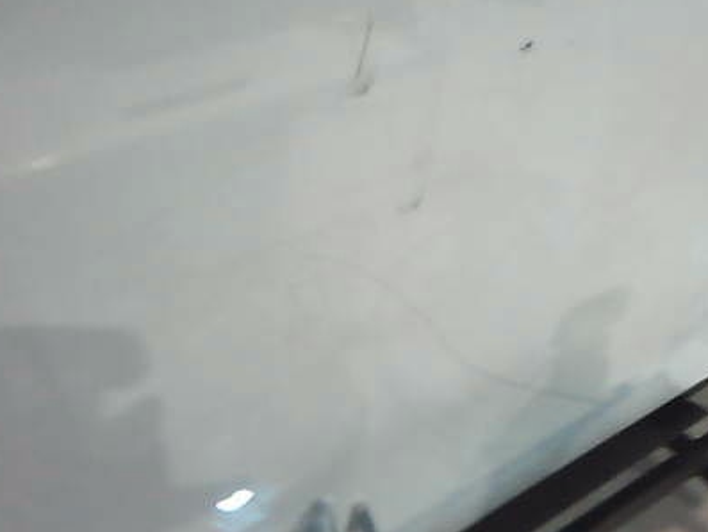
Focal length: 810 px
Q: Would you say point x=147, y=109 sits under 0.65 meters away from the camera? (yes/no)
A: yes
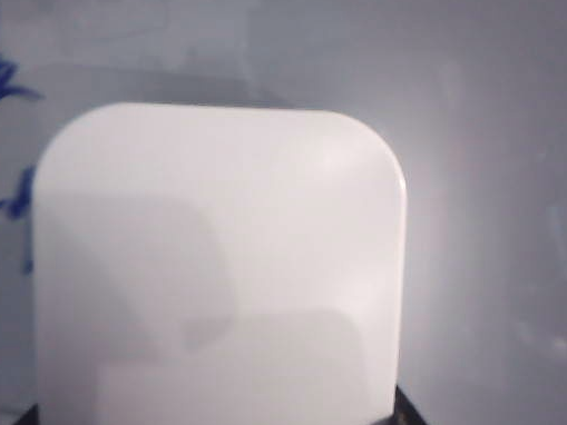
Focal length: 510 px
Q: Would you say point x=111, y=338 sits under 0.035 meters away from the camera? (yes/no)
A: no
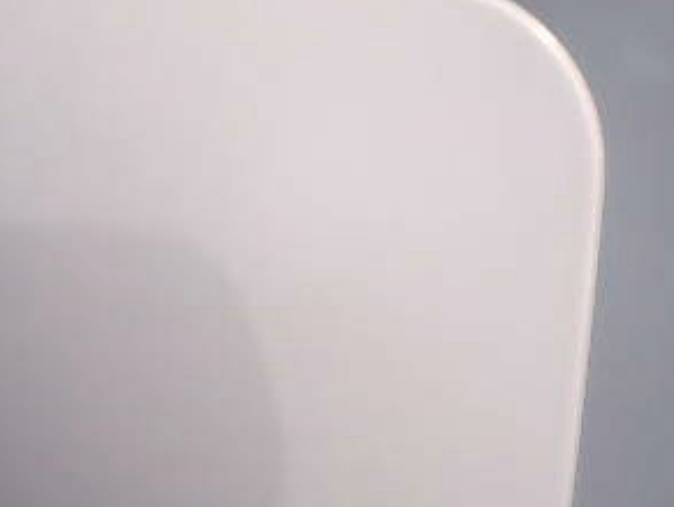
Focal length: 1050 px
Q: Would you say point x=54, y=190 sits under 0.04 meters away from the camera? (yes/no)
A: no
